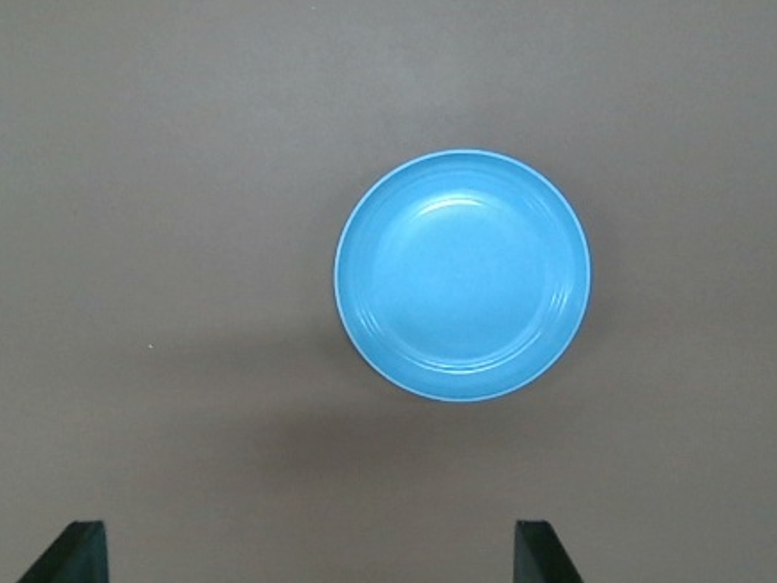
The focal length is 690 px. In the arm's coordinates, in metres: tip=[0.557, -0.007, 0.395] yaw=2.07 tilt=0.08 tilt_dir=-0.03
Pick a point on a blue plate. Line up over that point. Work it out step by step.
Blue plate: pixel (464, 250)
Going straight down, the gripper lands at: (363, 276)
Offset right in the picture ≈ 0.080 m
Offset up in the picture ≈ 0.018 m
Picture right, in the arm's axes = (cos(yaw), sin(yaw)) = (cos(2.07), sin(2.07)) = (-0.479, 0.878)
Picture up, in the arm's axes = (-sin(yaw), cos(yaw)) = (-0.878, -0.479)
Move = offset right × picture right + offset up × picture up = 0.080 × (-0.479, 0.878) + 0.018 × (-0.878, -0.479) = (-0.054, 0.062) m
New position = tip + move = (0.557, -0.007) + (-0.054, 0.062) = (0.503, 0.055) m
Length of the move = √((-0.054)² + 0.062²) = 0.082 m
Lined up to begin with (within 0.02 m)? 0.082 ≥ 0.02, so no
